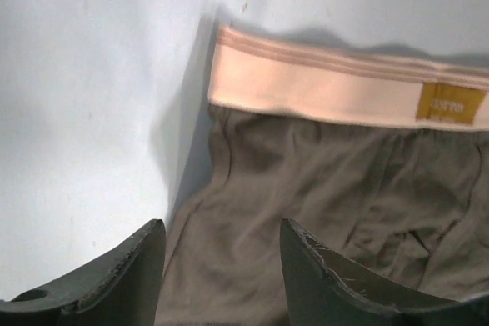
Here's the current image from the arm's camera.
**Question:** How far is the underwear near 405,152 displaced sideways from the gripper fingers?
**Answer:** 0.119 m to the right.

**Question:** So how far away from us is the waistband near 275,77 in this picture?
**Answer:** 0.189 m.

**Question:** How far ahead of your fingertips is the underwear near 405,152, counting only the way the gripper faces?
**Answer:** 0.084 m.

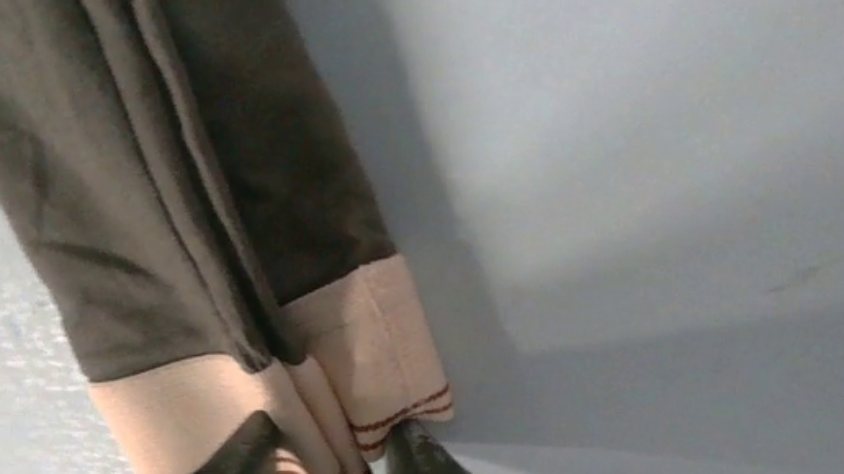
**Question:** How far is the fabric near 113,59 displaced sideways from the gripper fingers?
**Answer:** 0.039 m to the left.

**Question:** So how far away from us is the fabric in this picture?
**Answer:** 0.123 m.

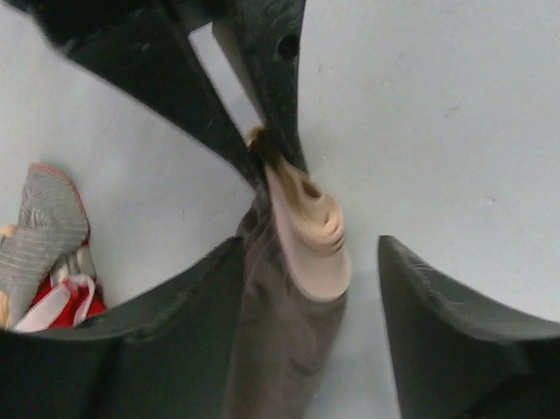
**Question:** How far is the brown fabric near 287,326 displaced sideways from the gripper fingers?
**Answer:** 0.010 m to the left.

**Question:** So how far away from us is the brown fabric near 287,326 in this picture?
**Answer:** 0.182 m.

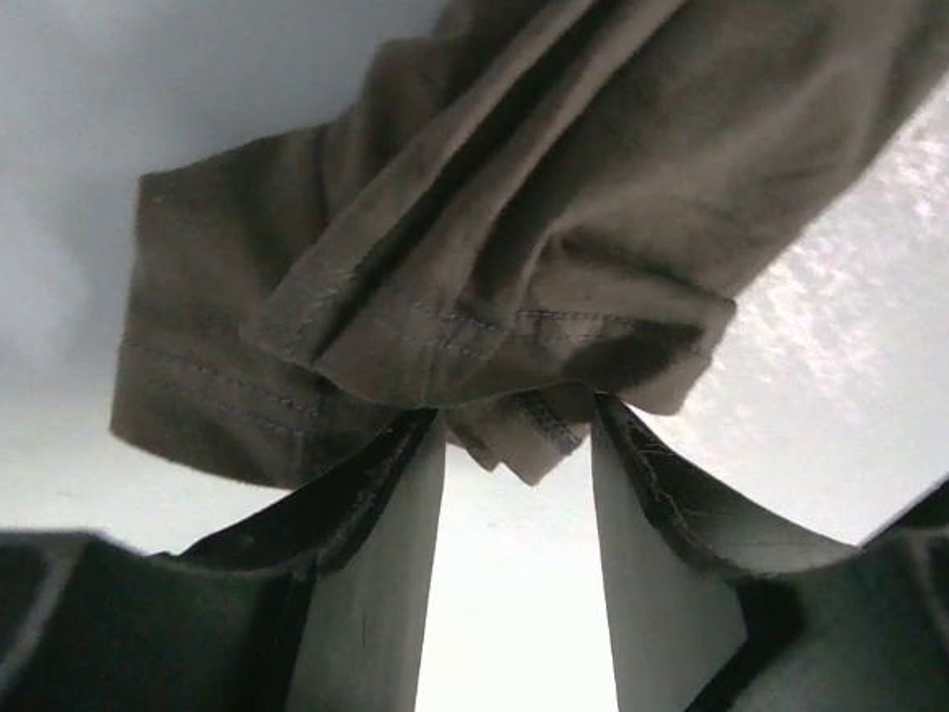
**Question:** How far is the brown fabric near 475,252 displaced sideways from the gripper fingers?
**Answer:** 0.007 m to the left.

**Question:** So how far away from us is the brown fabric in this picture?
**Answer:** 0.132 m.

